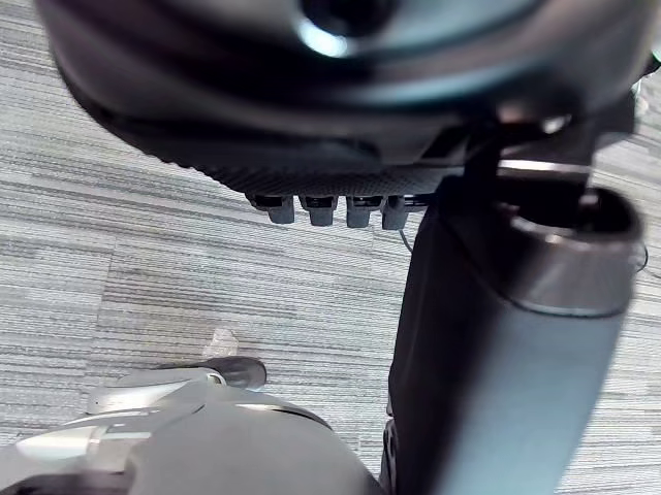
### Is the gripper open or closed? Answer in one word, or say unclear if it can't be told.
Unclear

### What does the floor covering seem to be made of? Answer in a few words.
Carpet-like woven fabric

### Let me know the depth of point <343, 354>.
The camera is 0.611 m from point <343, 354>.

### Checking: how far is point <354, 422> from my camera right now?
It's roughly 0.597 m from the lens.

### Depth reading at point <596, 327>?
It's 0.045 m away.

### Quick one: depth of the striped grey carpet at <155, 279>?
Estimated at 0.540 m.

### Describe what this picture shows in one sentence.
A close-up view past dark and grey robotic parts, with a row of small dark block-like pieces, a shiny pale grey object at the lower left, and a streaked grey floor behind them.

